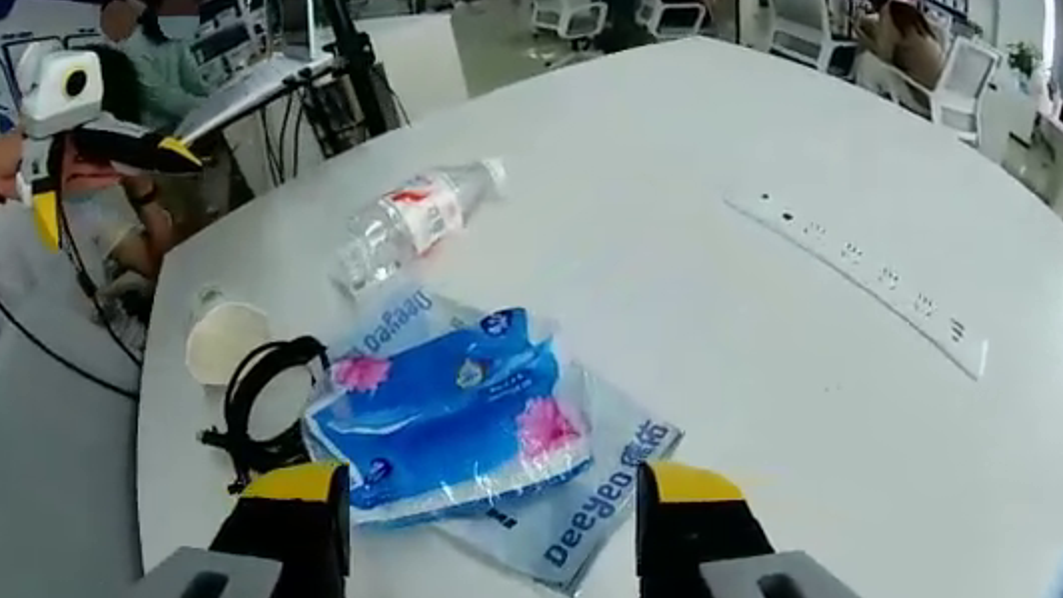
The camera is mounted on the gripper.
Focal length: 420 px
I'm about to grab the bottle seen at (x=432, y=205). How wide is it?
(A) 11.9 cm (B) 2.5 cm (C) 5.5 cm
C
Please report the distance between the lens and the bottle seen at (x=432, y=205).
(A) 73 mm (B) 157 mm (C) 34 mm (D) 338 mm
D
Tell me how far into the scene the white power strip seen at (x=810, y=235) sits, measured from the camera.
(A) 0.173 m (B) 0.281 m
B
